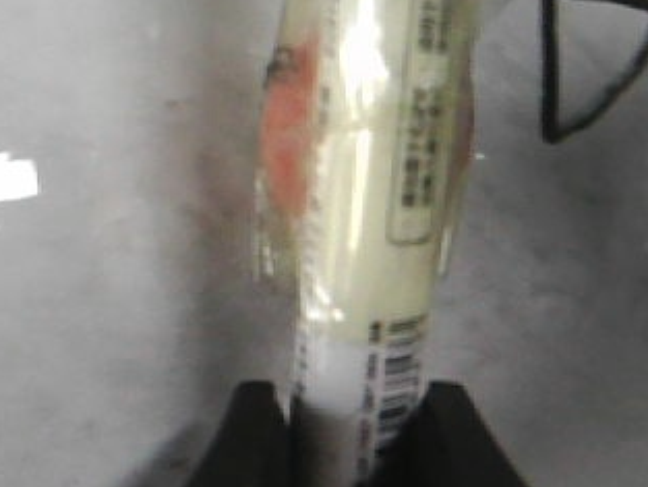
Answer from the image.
If you stretched a string from the point at (34,264) straight to the point at (533,365), how long would it be? Give it in centimeters. A rough figure will do. Digits only. 8
What's the as-the-crow-flies distance from the point at (359,463) to the point at (276,427)? Give it in centimeters. A rough figure will do. Digits only. 1
What distance is the point at (34,264) from the camera at? Give it in centimeters. A rough figure will do. Digits only. 11
Find the distance between the point at (317,206) and the point at (516,65). Give it in centimeters. A rough figure will do. Digits only. 7
